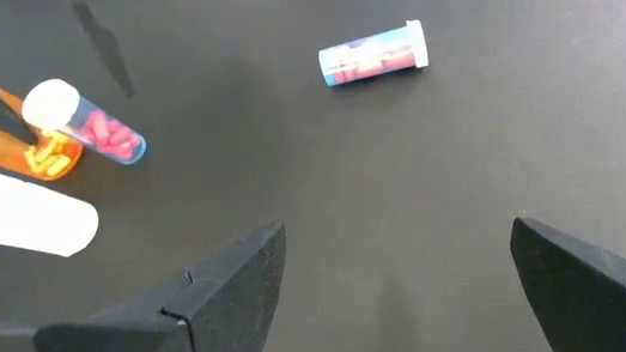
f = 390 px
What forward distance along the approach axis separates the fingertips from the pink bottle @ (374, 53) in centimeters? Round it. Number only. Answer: 14
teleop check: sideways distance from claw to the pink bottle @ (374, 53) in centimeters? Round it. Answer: 1 left
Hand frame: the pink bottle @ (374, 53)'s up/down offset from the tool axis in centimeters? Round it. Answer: 4 up
